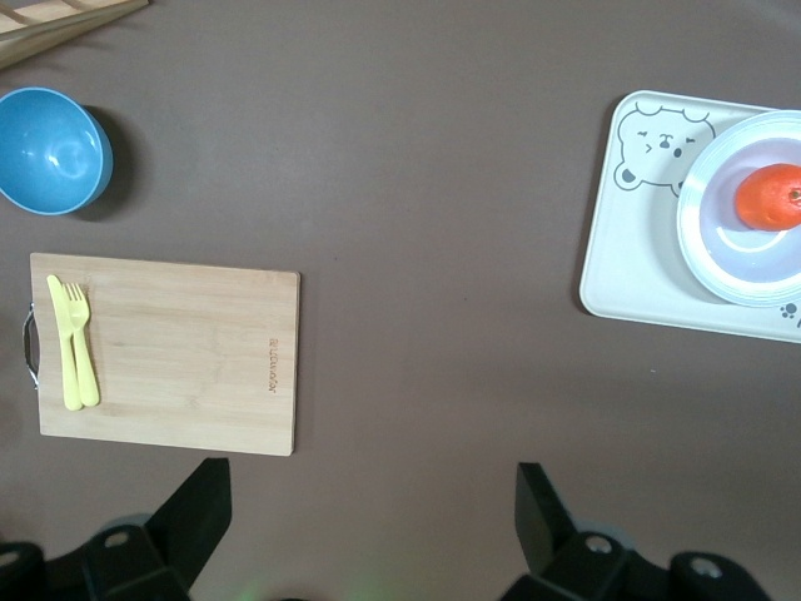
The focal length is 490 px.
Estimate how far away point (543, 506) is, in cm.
12.2
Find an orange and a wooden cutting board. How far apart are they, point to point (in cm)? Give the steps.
Orange: pixel (769, 194), depth ≈ 51.9 cm
Wooden cutting board: pixel (193, 343), depth ≈ 60.2 cm
Offset across the image ≈ 67.8 cm
Depth offset = 60.2 − 51.9 = 8.3 cm
Straight-line distance = √(offset across the image² + depth offset²) = √(67.8² + 8.3²) = 68.3 cm
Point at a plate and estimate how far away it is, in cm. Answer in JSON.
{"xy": [749, 266], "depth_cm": 58.8}
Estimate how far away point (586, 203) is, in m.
0.583
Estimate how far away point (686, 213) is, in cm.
57.8
